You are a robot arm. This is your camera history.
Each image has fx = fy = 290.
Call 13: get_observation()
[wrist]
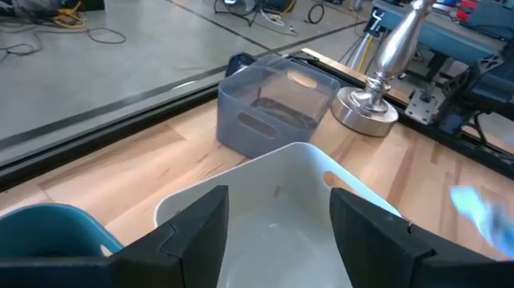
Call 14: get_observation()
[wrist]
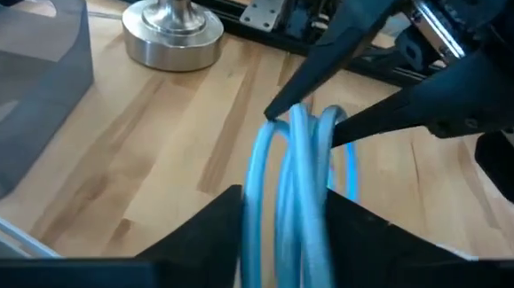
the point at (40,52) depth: 31.3 centimeters
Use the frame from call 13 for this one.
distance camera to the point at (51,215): 19.1 centimeters
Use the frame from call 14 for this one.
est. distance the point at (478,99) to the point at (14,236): 19.7 centimeters
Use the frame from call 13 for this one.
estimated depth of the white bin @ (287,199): 35.5 centimeters
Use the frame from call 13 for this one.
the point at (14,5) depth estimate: 225.0 centimeters
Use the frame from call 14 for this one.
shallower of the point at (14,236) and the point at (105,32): the point at (14,236)
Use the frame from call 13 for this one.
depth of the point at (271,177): 31.9 centimeters
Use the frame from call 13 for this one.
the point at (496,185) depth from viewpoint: 51.1 centimeters
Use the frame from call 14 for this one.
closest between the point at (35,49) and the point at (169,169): the point at (169,169)
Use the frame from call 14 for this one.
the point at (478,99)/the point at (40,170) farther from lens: the point at (40,170)
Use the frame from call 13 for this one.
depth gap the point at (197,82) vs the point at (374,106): 169.2 centimeters
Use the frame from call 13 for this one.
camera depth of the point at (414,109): 62.9 centimeters
